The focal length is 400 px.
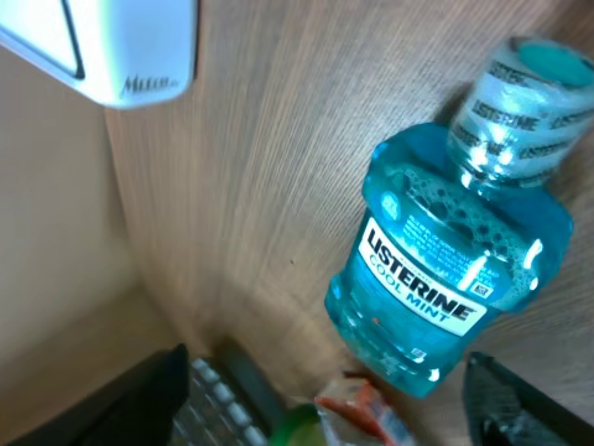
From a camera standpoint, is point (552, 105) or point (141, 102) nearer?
point (552, 105)

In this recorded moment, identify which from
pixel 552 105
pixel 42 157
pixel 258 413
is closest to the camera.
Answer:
pixel 552 105

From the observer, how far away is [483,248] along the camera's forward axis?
122mm

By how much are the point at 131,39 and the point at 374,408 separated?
286 mm

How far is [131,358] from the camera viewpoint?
2.937 ft

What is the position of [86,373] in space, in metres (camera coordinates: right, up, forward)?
(-0.440, -0.315, 0.861)

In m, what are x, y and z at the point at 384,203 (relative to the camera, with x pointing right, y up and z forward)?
(0.032, 0.007, 0.144)

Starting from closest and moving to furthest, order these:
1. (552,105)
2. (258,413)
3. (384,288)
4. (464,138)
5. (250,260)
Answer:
(552,105), (464,138), (384,288), (250,260), (258,413)

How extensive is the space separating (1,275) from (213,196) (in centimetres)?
44.4

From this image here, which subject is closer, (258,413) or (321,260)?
(321,260)

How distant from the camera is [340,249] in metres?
0.250

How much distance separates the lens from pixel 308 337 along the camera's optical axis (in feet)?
1.169

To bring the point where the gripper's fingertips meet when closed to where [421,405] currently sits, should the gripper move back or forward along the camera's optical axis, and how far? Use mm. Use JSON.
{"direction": "back", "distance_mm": 29}

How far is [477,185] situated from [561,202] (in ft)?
0.129

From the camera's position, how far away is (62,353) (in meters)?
0.862

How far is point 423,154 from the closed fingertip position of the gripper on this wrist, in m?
0.080

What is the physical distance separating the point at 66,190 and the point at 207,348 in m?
0.349

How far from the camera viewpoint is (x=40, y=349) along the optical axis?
0.849 m

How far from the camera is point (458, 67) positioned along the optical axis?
0.454 feet

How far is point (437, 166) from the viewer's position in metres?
0.131

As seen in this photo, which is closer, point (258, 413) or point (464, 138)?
point (464, 138)

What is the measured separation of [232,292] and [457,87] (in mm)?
366

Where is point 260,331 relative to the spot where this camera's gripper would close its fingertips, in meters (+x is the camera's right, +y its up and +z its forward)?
(-0.045, -0.086, 0.354)

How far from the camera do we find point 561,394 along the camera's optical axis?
17.4cm

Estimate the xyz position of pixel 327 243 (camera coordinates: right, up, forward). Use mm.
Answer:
(20, -13, 260)

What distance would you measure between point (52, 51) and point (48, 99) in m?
0.215

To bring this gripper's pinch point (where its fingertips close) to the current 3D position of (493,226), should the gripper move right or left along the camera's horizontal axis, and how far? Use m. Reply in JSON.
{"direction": "right", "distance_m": 0.055}
